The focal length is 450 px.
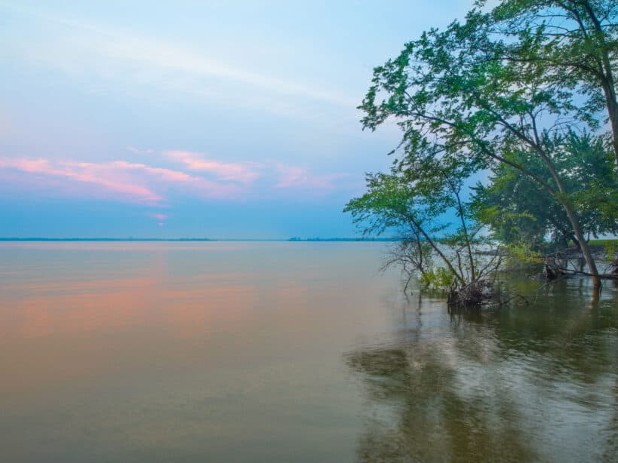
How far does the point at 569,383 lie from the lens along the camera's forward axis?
854 cm

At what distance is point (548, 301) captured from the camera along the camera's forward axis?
2071cm

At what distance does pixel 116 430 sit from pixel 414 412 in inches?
178

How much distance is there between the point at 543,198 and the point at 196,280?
1292 inches

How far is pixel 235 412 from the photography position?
7.47 m

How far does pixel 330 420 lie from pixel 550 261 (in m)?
12.4

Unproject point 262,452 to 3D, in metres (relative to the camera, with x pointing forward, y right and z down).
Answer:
(5.93, -0.62, 2.91)

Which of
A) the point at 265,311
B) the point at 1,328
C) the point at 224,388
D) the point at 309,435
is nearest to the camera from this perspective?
the point at 309,435

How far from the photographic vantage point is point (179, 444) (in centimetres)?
617

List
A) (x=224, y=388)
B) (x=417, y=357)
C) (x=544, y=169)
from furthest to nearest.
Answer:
1. (x=544, y=169)
2. (x=417, y=357)
3. (x=224, y=388)

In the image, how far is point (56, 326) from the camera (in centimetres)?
1544

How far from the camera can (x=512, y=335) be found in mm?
13185

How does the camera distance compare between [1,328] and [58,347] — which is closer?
[58,347]

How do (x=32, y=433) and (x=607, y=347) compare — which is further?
(x=607, y=347)

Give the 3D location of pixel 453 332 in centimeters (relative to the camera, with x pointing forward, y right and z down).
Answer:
(1369, 433, 306)

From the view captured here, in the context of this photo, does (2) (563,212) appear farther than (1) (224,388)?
Yes

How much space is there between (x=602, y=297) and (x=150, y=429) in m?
21.9

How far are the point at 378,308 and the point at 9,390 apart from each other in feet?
46.4

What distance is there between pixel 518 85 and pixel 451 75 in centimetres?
361

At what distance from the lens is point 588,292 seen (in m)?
24.2

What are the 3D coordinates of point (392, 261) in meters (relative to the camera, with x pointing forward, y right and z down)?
(21.76, 3.97, 1.43)

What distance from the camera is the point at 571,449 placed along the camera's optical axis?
5.80m

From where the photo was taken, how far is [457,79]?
66.0ft
